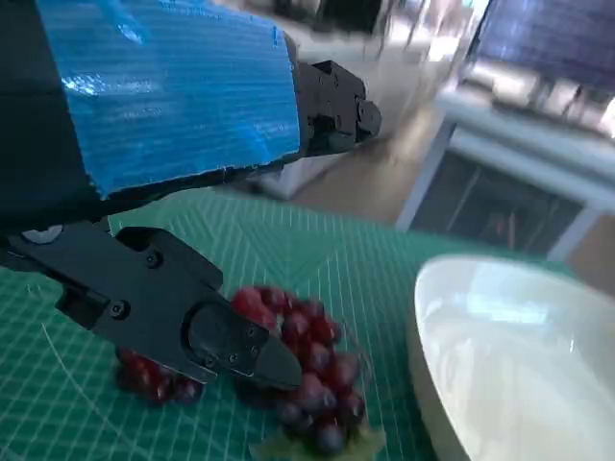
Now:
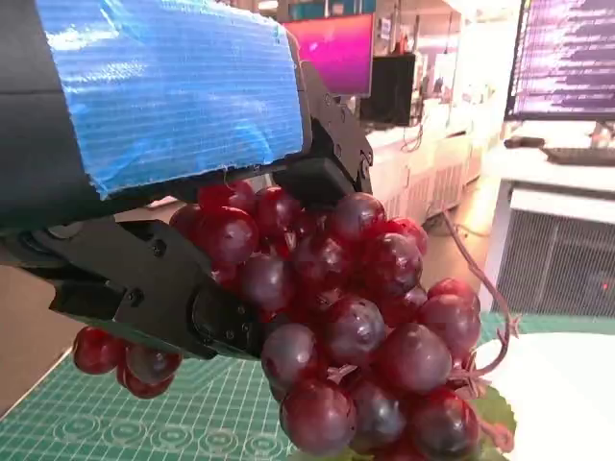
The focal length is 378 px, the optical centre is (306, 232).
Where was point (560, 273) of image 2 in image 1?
[470, 211]
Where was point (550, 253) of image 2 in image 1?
[466, 193]
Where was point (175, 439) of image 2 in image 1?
hidden
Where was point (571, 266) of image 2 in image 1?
[479, 207]
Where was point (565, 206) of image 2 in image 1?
[492, 153]
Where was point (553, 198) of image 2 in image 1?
[485, 144]
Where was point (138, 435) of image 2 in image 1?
hidden
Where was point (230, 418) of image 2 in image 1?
hidden
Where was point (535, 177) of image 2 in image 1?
[476, 121]
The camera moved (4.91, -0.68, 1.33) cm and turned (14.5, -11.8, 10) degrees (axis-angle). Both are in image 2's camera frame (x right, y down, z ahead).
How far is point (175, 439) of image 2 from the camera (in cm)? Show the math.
Same point in image 1: hidden, so can't triangulate
Depth ~ 24.6 cm
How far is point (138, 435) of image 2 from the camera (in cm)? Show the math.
Same point in image 1: hidden, so can't triangulate
Depth ~ 24.8 cm
